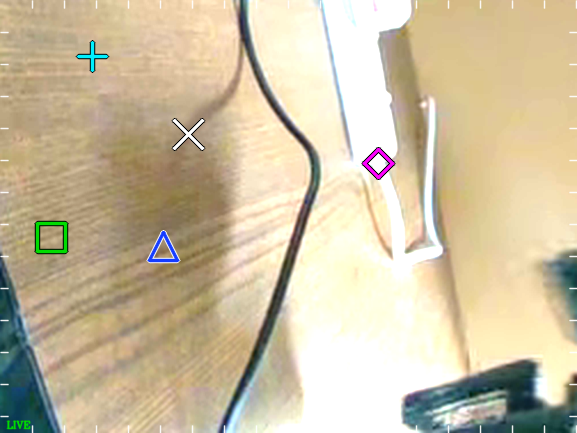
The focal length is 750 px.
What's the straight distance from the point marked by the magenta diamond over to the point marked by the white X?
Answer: 320 mm
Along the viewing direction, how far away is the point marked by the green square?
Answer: 233 mm
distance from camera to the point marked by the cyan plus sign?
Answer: 267 mm
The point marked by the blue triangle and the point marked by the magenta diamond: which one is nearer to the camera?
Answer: the point marked by the blue triangle
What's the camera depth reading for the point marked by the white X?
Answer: 328 mm
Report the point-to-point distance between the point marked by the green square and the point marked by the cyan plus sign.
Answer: 74 mm
